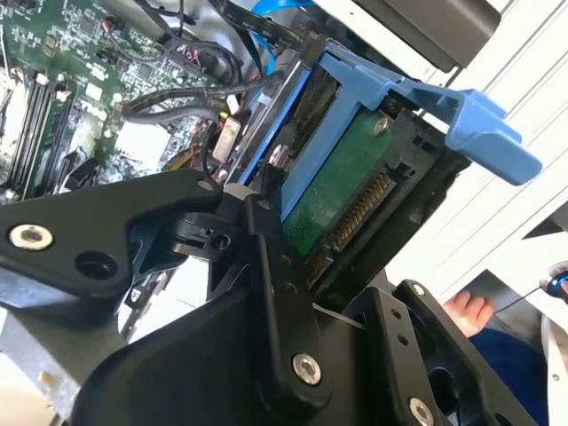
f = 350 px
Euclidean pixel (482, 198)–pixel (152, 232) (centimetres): 41.3
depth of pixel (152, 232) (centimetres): 9.4
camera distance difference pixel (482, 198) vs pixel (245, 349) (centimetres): 33.6
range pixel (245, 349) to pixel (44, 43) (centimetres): 37.6
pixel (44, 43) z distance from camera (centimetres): 32.2
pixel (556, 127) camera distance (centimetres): 36.0
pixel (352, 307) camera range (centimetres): 11.0
